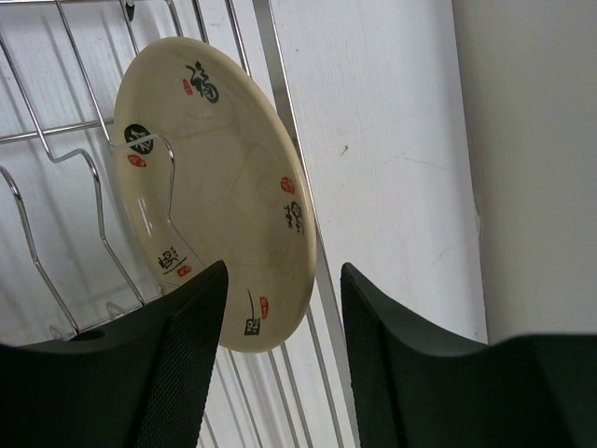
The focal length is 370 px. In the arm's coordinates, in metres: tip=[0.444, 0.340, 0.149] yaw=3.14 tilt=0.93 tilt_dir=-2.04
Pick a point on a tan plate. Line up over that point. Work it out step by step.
Tan plate: pixel (241, 203)
Going straight down, the gripper lands at: (258, 261)
Error right in the picture ≈ -0.005 m
Error up in the picture ≈ 0.027 m
Picture right, in the arm's axes = (cos(yaw), sin(yaw)) = (cos(3.14), sin(3.14)) = (-1.000, 0.002)
Picture up, in the arm's axes = (-sin(yaw), cos(yaw)) = (-0.002, -1.000)
Move = error right * picture right + error up * picture up = -0.005 * (-1.000, 0.002) + 0.027 * (-0.002, -1.000) = (0.005, -0.027) m
Target = tip + move = (0.444, 0.340) + (0.005, -0.027) = (0.449, 0.313) m
Length of the move = sqrt(0.005^2 + (-0.027)^2) = 0.027 m
Lined up before the move (within 0.02 m)? 0.027 >= 0.02, so no
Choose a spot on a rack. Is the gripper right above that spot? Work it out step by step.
Rack: pixel (233, 366)
Going straight down, the gripper lands at: (258, 261)
Error right in the picture ≈ 0.030 m, ignoring height (the point only appears left of the landing spot because of the viewpoint)
Error up in the picture ≈ -0.105 m
Picture right, in the arm's axes = (cos(yaw), sin(yaw)) = (cos(3.14), sin(3.14)) = (-1.000, 0.002)
Picture up, in the arm's axes = (-sin(yaw), cos(yaw)) = (-0.002, -1.000)
Move = error right * picture right + error up * picture up = 0.030 * (-1.000, 0.002) + (-0.105) * (-0.002, -1.000) = (-0.030, 0.105) m
Target = tip + move = (0.444, 0.340) + (-0.030, 0.105) = (0.414, 0.445) m
Length of the move = sqrt((-0.030)^2 + 0.105^2) = 0.109 m
Lined up (within 0.02 m)? 0.109 >= 0.02, so no
